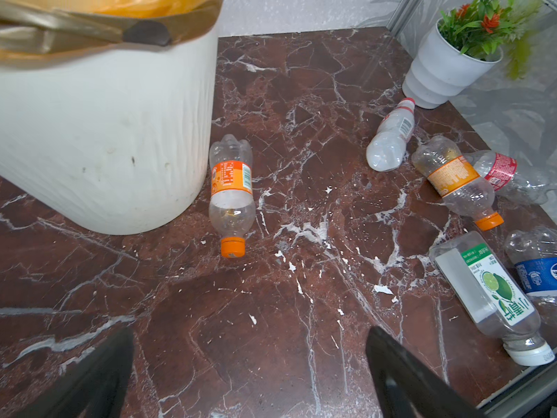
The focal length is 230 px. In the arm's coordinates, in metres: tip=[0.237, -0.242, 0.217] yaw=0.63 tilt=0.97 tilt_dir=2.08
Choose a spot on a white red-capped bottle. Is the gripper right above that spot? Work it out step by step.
White red-capped bottle: pixel (386, 150)
Going straight down, the gripper lands at: (219, 340)
Gap right in the image ≈ 0.248 m
Gap up in the image ≈ 0.249 m
Image right, in the arm's axes = (cos(yaw), sin(yaw)) = (cos(0.63), sin(0.63)) = (0.808, 0.589)
Image up, in the arm's axes = (-sin(yaw), cos(yaw)) = (-0.589, 0.808)
Move = gap right × image right + gap up × image up = 0.248 × (0.808, 0.589) + 0.249 × (-0.589, 0.808) = (0.054, 0.347) m
Target = tip + move = (0.237, -0.242) + (0.054, 0.347) = (0.291, 0.105) m
Distance to move = √(0.054² + 0.347²) = 0.351 m
Lined up (within 0.02 m)? 0.351 ≥ 0.02, so no
